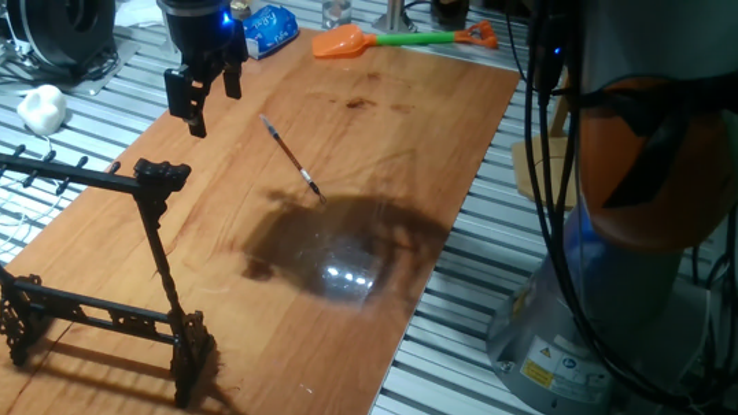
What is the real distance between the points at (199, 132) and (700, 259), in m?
0.556
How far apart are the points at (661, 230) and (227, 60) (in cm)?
51.8
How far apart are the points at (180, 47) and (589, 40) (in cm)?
44.1
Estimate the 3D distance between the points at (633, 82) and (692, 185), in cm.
8.9
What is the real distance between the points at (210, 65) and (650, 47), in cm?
47.2
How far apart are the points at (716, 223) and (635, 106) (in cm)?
11.3
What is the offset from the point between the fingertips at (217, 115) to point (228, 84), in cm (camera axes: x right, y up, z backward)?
1.3, 4.5, -1.2
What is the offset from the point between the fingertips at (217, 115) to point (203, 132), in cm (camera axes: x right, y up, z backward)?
-1.2, -2.9, 3.8
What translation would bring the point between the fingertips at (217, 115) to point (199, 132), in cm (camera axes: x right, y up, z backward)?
-1.8, -2.9, 3.9
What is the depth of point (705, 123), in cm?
45.7
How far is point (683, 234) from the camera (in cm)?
49.1
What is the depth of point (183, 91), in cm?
73.0
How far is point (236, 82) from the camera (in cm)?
84.0
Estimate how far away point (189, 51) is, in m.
0.727
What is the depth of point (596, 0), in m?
0.475
